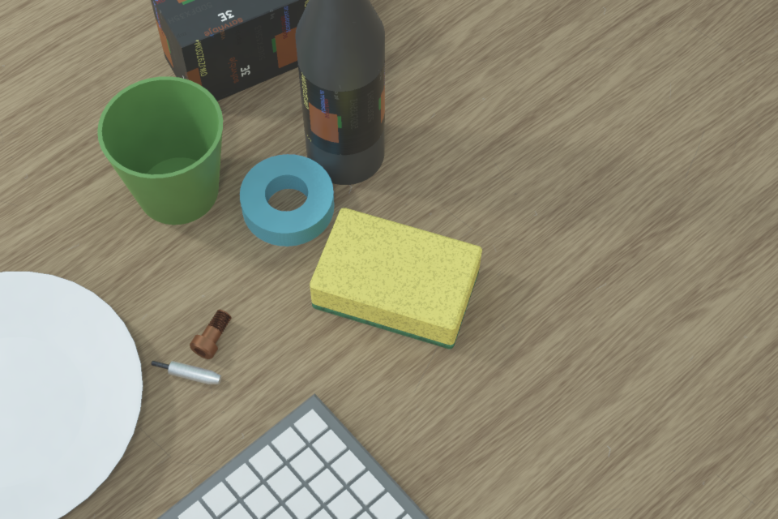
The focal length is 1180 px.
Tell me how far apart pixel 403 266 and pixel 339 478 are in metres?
0.15

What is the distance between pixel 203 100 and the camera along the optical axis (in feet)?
2.75

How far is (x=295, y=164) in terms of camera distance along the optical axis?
87.8 cm

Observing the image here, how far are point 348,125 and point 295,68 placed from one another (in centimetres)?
14.3

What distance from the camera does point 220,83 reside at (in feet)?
3.00

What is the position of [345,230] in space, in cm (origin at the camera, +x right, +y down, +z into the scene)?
(-3.1, -2.0, 83.2)

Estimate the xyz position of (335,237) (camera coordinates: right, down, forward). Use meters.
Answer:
(-0.037, -0.016, 0.830)

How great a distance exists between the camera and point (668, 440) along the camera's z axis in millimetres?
793

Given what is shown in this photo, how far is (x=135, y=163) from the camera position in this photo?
87.3cm

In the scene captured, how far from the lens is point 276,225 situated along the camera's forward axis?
2.796ft

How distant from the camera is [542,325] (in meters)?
0.83

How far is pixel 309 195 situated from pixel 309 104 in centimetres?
7.5

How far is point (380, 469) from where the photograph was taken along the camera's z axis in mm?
767

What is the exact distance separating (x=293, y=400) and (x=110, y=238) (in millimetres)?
190

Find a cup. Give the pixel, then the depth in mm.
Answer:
[165, 143], 885 mm

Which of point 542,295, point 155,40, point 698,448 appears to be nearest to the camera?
point 698,448

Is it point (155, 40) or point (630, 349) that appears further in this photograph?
point (155, 40)

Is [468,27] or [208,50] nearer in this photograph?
[208,50]

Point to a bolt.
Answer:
(211, 336)
